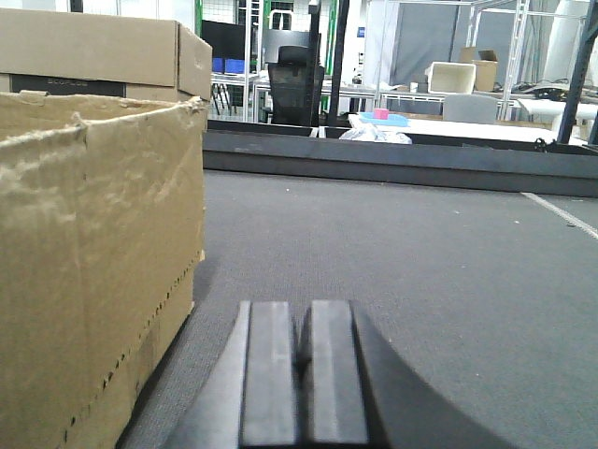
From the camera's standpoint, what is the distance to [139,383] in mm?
296

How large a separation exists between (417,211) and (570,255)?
0.236 m

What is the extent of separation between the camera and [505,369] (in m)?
0.389

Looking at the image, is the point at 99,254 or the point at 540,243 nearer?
the point at 99,254

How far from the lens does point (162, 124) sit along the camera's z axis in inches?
11.74

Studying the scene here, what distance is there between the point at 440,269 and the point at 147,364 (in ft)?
1.258

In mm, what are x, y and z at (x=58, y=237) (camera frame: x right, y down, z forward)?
(-90, 10, 176)

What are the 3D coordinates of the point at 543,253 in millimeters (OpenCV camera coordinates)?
(342, 60, 650)

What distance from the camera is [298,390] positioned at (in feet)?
0.272

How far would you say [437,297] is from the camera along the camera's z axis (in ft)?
1.666

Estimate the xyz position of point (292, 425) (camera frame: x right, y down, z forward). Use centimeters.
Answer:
(-0.1, 3.4, 7.4)

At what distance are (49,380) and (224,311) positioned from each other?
0.275 metres

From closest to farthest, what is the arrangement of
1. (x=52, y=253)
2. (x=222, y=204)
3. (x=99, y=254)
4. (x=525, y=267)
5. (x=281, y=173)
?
(x=52, y=253) → (x=99, y=254) → (x=525, y=267) → (x=222, y=204) → (x=281, y=173)

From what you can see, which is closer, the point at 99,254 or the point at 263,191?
the point at 99,254

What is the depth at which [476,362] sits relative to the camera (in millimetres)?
396

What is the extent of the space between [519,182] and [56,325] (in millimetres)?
1005

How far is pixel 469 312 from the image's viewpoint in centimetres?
48.0

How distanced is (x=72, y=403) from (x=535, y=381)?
0.341 meters

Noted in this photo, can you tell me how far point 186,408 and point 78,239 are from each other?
0.248 metres

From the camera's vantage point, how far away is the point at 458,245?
0.661m

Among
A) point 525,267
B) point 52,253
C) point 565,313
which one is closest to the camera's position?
point 52,253

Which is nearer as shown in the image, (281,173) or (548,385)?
(548,385)

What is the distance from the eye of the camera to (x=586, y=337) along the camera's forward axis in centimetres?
44.5
